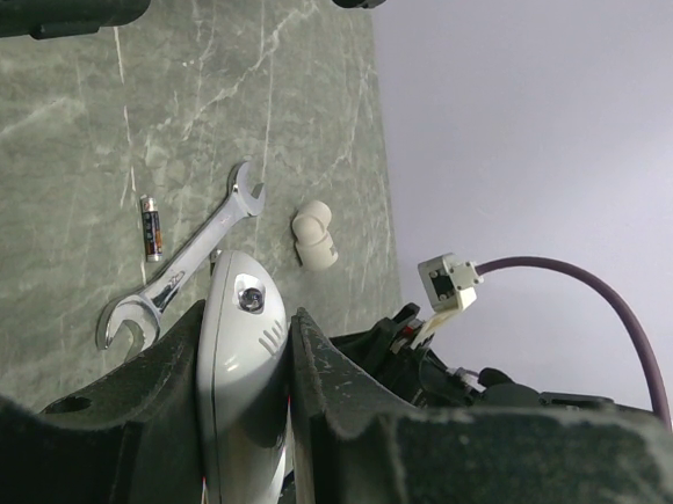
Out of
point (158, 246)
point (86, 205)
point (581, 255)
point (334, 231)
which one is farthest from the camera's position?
point (581, 255)

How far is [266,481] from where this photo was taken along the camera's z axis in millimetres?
118

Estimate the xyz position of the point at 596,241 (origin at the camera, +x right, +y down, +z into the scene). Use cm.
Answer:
(38.0, -1.5, 78.7)

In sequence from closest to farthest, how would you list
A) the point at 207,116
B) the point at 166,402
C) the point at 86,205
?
the point at 166,402, the point at 86,205, the point at 207,116

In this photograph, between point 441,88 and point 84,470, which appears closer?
point 84,470

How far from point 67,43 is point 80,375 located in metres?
0.192

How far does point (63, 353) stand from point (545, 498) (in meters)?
0.275

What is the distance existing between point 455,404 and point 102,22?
1.190 feet

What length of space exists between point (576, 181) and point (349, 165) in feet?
1.149

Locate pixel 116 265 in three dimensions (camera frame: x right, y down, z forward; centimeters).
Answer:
(-13.5, 0.9, 29.4)

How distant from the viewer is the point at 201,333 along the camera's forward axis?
11.1 cm

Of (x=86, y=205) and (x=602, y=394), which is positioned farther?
(x=602, y=394)

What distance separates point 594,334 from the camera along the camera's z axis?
2.613 feet

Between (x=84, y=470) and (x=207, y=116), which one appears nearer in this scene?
(x=84, y=470)

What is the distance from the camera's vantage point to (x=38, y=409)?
23.5cm

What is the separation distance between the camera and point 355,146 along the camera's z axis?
2.379 ft

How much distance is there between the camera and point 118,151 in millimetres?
304

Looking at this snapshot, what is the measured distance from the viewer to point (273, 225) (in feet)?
1.580

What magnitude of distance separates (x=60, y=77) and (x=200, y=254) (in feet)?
0.496

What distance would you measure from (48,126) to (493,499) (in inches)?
11.48

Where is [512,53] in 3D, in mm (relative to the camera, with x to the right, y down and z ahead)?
(269, -307, 813)

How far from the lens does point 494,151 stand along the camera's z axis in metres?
0.830

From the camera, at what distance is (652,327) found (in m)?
0.769
